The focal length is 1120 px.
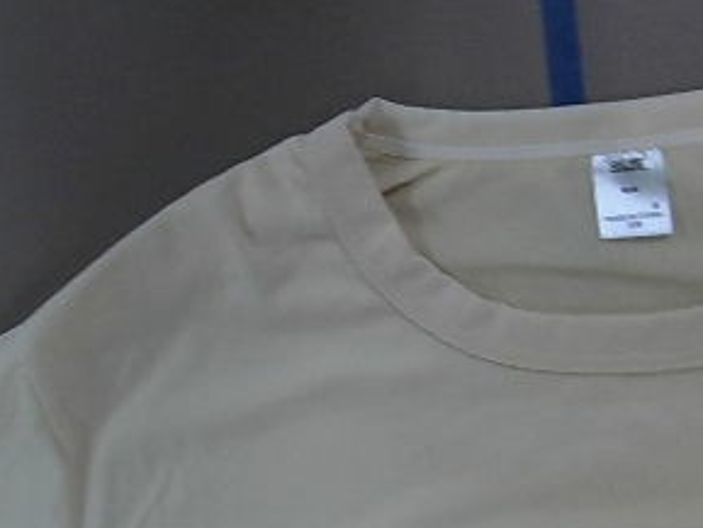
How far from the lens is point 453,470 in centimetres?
35.2

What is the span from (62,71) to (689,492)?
245mm

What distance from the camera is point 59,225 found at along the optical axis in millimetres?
385

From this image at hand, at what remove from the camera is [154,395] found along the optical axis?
0.374 meters

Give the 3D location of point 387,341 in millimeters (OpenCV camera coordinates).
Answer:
(11, 25, 359)

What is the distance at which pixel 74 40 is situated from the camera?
0.386m

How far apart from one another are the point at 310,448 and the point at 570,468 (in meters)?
0.081

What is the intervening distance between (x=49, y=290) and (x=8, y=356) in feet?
0.089

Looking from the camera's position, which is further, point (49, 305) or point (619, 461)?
point (49, 305)

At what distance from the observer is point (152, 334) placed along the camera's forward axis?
1.232ft

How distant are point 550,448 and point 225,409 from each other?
105mm

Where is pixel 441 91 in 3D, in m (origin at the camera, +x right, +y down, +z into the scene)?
(0.028, -0.055, 0.361)

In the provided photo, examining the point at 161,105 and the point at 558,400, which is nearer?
the point at 558,400

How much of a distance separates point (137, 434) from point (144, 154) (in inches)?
3.75

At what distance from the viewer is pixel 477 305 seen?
354mm

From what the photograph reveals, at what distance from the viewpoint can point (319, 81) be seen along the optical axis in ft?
1.211

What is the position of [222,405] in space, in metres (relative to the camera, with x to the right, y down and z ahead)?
(-0.043, 0.047, 0.369)

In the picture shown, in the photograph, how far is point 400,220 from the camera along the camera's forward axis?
362 millimetres

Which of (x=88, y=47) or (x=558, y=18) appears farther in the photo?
(x=88, y=47)

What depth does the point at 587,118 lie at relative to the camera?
35.1 cm
